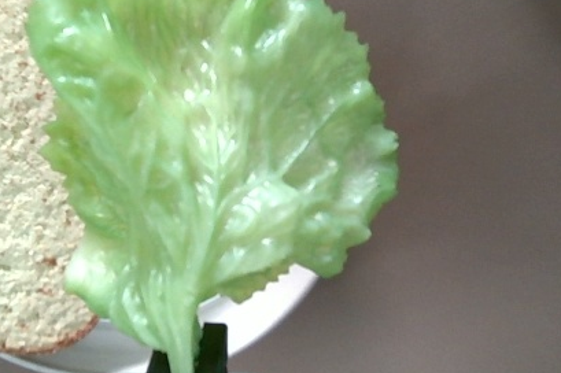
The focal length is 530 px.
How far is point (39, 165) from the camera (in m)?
0.199
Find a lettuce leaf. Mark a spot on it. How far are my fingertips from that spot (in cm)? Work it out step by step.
Where the fingertips would meet: at (196, 355), depth ≈ 16.4 cm
Lettuce leaf: at (207, 147), depth ≈ 12.4 cm
Ahead = object depth − fingertip depth = 12.4 − 16.4 = -4.0 cm
Right of the fingertips ≈ 0.5 cm
Down from the fingertips ≈ -6.3 cm
Distance = √(ahead² + right² + down²) = √((-4.0)² + 0.5² + (-6.3)²) = 7.5 cm
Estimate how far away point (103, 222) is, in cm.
13.4
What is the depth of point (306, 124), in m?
0.131
